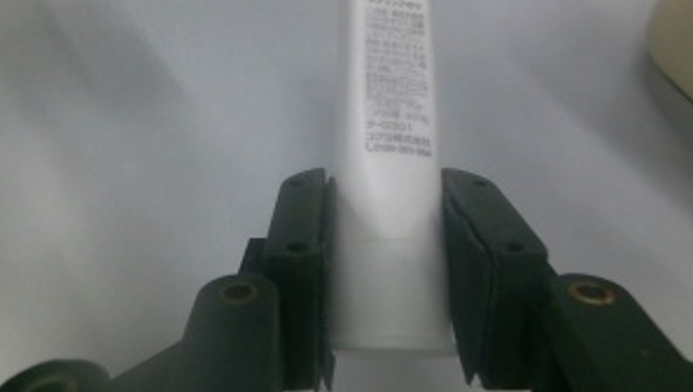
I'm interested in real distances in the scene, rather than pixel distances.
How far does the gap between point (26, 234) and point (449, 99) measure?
0.493ft

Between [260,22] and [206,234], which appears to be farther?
[260,22]

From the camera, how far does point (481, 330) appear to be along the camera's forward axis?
72 millimetres

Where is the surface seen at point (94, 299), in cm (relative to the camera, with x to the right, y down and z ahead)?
(-7.9, 3.3, 15.9)

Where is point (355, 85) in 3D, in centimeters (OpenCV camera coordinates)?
(0.2, -1.9, 8.5)

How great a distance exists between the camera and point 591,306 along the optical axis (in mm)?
64

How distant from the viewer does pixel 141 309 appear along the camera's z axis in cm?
15.6

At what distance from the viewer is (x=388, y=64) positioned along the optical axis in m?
0.09

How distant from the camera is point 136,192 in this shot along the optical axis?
0.17 meters

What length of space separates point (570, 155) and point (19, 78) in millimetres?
204

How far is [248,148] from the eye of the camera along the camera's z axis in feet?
0.56

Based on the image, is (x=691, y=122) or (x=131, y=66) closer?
(x=691, y=122)

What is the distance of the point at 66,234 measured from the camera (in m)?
0.17

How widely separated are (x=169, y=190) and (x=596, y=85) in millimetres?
146

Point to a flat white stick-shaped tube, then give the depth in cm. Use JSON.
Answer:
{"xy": [388, 134], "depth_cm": 8.2}

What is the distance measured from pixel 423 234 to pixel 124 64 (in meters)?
0.16

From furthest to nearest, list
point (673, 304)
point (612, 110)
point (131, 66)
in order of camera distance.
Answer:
1. point (131, 66)
2. point (612, 110)
3. point (673, 304)

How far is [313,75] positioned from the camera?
17.9 cm
